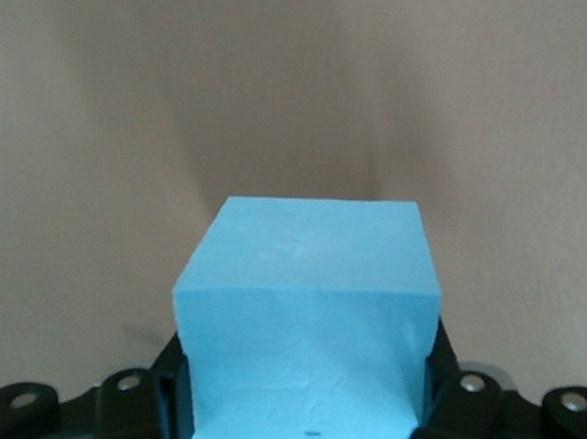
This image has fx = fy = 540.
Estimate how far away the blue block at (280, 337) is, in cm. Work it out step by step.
Real size ≈ 5.6 cm
Opposite edges: (180, 337), (434, 337)
Size in pixels = 434 - 180 = 254 px
Distance from the camera = focal length * real size / size in pixels = 540 * 5.6 / 254 = 11.9 cm
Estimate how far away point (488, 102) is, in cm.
20.7
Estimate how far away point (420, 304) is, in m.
0.118
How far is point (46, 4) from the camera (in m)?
0.233
